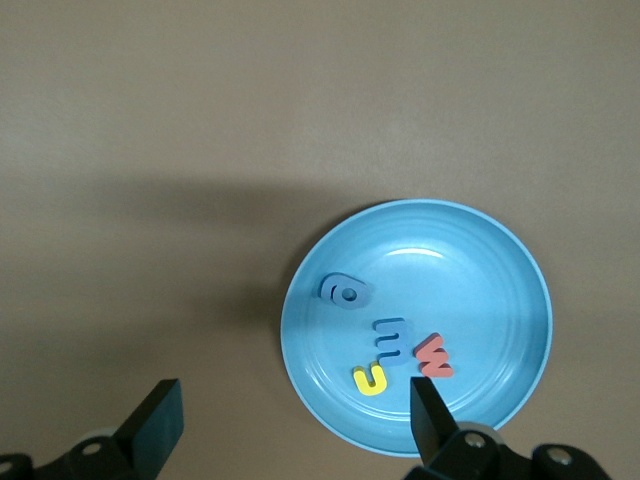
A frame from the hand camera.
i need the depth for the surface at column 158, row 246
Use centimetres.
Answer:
29.8 centimetres
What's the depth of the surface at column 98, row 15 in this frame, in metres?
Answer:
0.274 metres
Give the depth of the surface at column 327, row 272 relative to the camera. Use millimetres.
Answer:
290 millimetres
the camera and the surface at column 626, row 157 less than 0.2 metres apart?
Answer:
no
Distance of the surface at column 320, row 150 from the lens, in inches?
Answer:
11.2 inches
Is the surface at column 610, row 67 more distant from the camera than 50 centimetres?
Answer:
no
